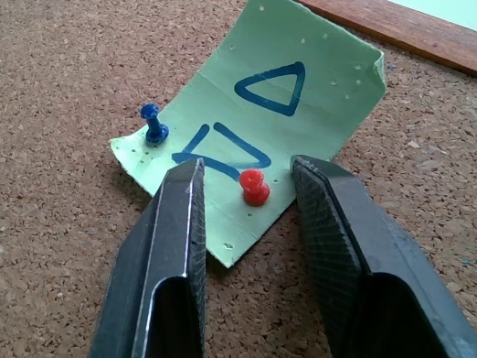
the red pushpin at (x=254, y=188) span:
11 mm
depth at the green note at (x=279, y=130):
109 mm
